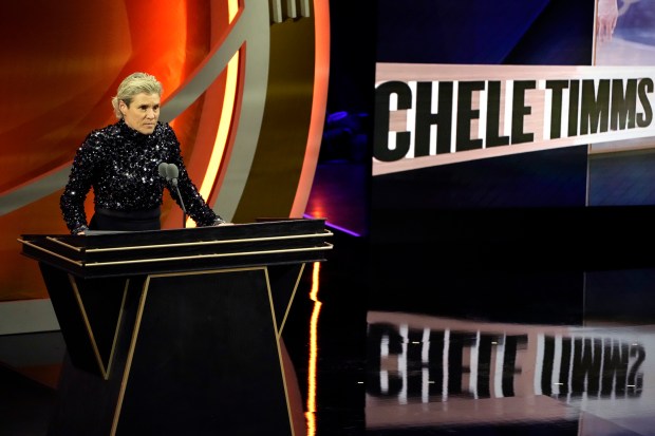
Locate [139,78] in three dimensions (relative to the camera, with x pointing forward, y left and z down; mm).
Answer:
(7168, 624, -464)

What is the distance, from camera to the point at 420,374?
10516mm

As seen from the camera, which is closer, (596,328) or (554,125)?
(596,328)

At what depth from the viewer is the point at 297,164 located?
13187mm

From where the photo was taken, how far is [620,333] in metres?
12.6

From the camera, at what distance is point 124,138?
732cm

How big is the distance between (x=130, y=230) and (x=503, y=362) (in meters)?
4.09

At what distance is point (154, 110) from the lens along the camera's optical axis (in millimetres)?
7227

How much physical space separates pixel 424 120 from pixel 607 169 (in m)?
2.16

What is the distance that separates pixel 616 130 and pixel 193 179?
7080 millimetres

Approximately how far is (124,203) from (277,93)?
5651 mm

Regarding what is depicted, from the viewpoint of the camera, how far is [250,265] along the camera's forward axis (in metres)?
6.93

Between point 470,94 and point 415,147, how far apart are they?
667mm

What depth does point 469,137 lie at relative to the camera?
17.9m

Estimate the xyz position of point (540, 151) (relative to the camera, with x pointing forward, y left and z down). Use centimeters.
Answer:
(1844, -182, -57)

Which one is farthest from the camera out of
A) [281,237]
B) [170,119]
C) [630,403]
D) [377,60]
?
[377,60]

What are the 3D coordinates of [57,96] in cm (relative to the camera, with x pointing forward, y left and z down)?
(1238, 155, -70)

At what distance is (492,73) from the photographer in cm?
1789

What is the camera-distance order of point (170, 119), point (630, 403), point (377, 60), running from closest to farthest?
point (630, 403), point (170, 119), point (377, 60)

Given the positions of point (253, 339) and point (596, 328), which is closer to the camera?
point (253, 339)

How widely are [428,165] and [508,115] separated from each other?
0.87 metres

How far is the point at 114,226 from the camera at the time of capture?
7.39 meters

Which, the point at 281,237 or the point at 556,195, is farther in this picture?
the point at 556,195
